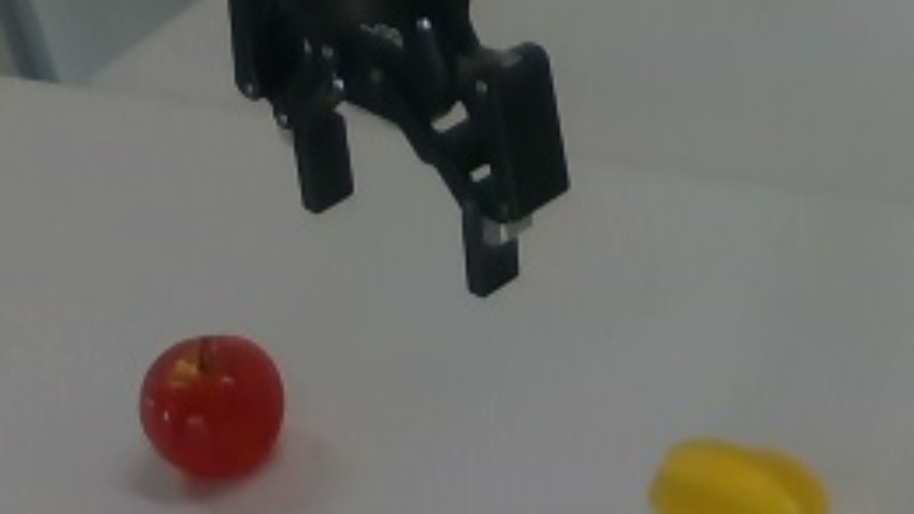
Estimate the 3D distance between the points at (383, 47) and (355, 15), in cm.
3.2
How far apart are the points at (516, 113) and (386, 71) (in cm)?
5.2
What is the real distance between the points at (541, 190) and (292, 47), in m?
0.138
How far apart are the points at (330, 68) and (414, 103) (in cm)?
3.8
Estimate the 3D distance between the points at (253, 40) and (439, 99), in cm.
9.6
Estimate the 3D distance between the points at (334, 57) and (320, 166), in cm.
7.8
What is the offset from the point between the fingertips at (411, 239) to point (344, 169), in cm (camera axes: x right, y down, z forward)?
-3.0, -2.8, 2.1
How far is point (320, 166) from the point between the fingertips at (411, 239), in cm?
4.8
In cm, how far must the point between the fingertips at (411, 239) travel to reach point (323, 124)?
5.7
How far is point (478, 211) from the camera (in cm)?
76.6
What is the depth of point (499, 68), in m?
0.729
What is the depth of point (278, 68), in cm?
82.8
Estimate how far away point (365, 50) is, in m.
0.765
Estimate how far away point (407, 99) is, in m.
0.756
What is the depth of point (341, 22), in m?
0.730
